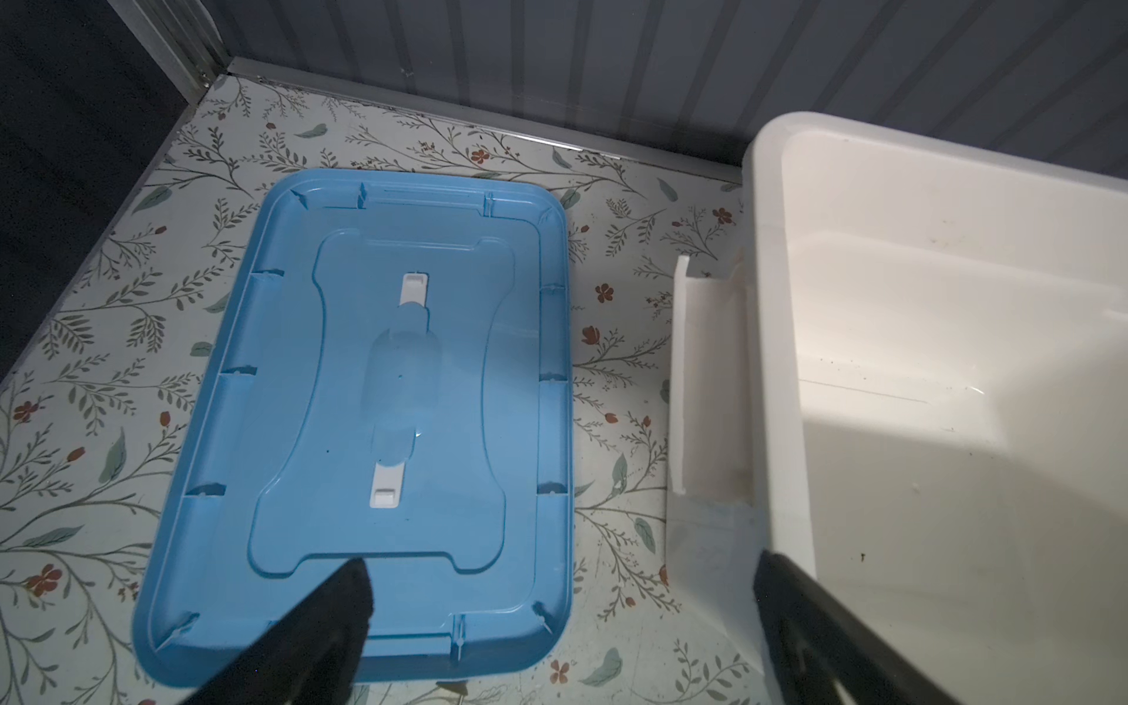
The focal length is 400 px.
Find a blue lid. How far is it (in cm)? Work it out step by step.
Position in the image: (378, 427)
Opposite edges: (190, 427), (570, 427)
Apparent span = 570 − 190 = 380 px
True span ≈ 25.0 cm
Depth = focal length × true span / apparent span = 400 × 25.0 / 380 = 26.3 cm
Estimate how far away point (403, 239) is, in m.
0.33
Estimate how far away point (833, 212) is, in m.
0.21
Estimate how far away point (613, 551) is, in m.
0.27
